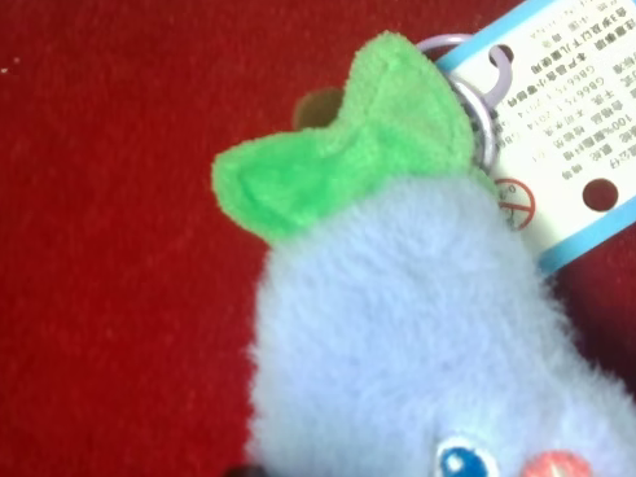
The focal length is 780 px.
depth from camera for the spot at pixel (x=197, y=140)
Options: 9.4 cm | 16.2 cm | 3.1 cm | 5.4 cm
16.2 cm
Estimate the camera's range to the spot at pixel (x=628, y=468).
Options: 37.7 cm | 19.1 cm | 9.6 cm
9.6 cm
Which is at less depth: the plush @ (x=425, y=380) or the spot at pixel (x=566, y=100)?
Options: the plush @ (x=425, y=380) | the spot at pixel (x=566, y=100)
the plush @ (x=425, y=380)
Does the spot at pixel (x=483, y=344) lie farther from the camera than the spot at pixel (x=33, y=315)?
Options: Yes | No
No
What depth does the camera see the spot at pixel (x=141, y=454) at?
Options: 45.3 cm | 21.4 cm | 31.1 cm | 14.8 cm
14.8 cm
